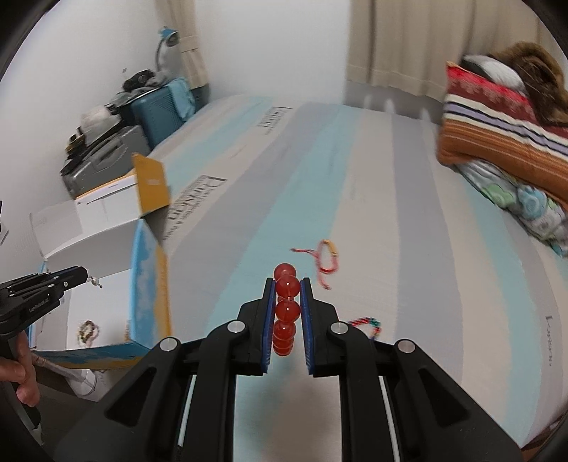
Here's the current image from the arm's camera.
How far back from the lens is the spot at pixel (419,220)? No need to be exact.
19 inches
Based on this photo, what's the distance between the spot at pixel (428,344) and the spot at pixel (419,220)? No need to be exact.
12 inches
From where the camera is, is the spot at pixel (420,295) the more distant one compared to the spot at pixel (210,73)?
no
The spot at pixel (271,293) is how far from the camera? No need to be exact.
4 inches
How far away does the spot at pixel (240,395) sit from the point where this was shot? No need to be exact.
10 inches
